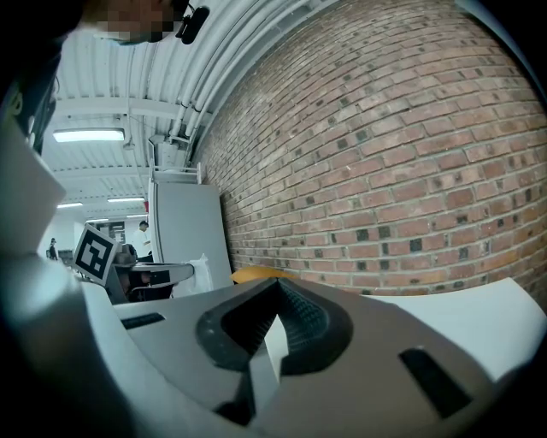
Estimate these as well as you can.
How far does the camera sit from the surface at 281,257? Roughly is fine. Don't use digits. seventy centimetres
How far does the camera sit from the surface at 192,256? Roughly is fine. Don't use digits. eighty-two centimetres
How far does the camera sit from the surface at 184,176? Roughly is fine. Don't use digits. one hundred forty-two centimetres
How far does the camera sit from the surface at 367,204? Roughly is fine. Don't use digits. thirty-nine centimetres
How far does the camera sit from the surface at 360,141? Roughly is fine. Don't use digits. thirty-eight centimetres
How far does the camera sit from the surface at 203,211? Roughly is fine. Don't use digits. ninety-four centimetres
